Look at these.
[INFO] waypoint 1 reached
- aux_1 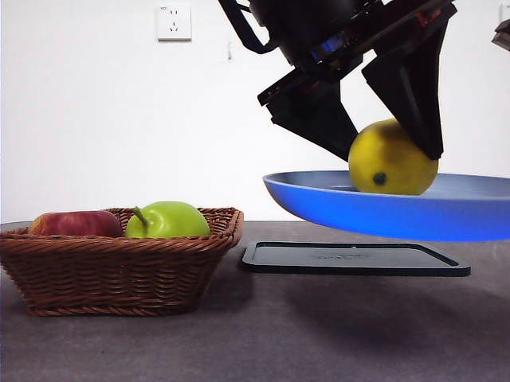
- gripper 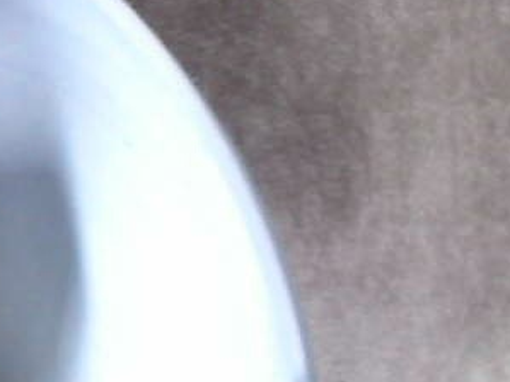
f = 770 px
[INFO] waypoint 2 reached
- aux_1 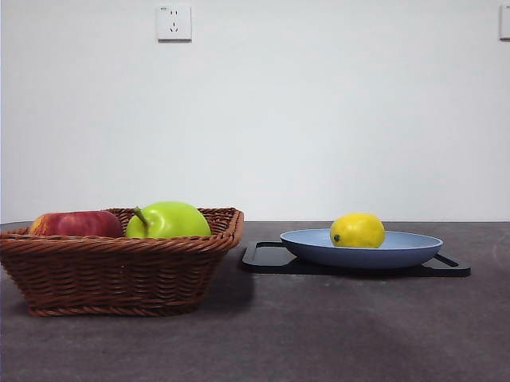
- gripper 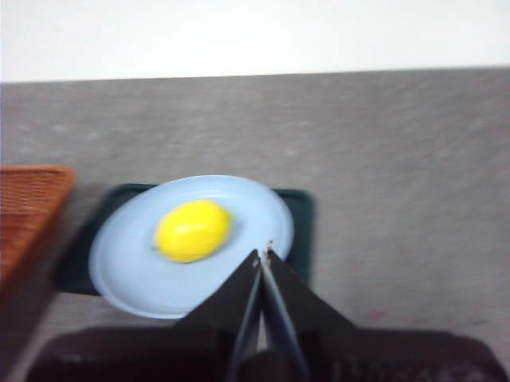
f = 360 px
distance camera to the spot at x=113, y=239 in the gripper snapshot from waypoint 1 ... 16.7 centimeters
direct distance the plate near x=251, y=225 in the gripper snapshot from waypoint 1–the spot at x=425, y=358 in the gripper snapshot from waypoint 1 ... 11.8 centimeters
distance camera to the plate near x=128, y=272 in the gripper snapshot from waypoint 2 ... 36.2 centimeters
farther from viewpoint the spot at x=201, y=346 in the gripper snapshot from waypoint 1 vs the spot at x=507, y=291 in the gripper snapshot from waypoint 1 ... the spot at x=507, y=291 in the gripper snapshot from waypoint 1
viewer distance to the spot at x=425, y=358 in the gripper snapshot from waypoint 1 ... 21.4 centimeters
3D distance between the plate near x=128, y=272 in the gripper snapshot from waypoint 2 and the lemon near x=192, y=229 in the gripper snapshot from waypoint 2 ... 8.2 centimeters
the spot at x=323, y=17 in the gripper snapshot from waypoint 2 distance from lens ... 65.9 centimeters
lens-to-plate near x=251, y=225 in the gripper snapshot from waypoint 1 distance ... 11.6 centimeters
